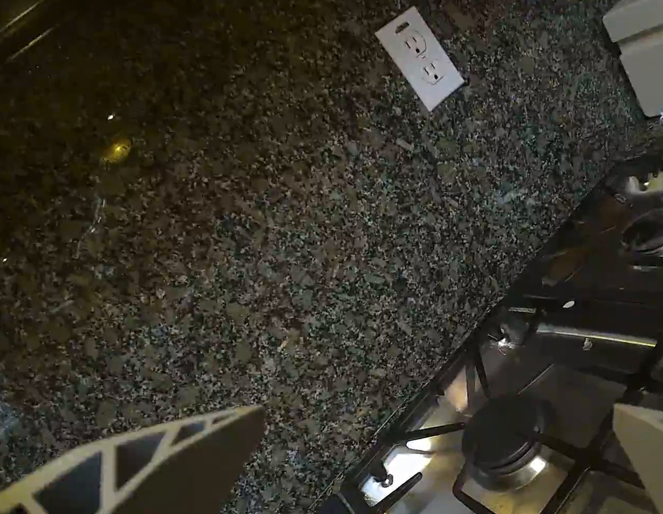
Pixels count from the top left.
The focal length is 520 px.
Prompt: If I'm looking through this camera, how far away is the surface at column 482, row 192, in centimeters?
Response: The surface at column 482, row 192 sits about 65.3 centimeters away.

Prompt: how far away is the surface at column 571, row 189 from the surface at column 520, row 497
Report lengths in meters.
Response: 0.491 meters

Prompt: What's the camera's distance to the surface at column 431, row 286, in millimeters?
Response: Estimated at 628 millimeters.

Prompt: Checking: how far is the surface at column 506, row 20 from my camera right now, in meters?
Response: Close to 0.660 meters.

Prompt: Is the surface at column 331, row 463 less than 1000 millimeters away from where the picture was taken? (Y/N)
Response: Y

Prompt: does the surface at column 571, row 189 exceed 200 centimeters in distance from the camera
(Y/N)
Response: N

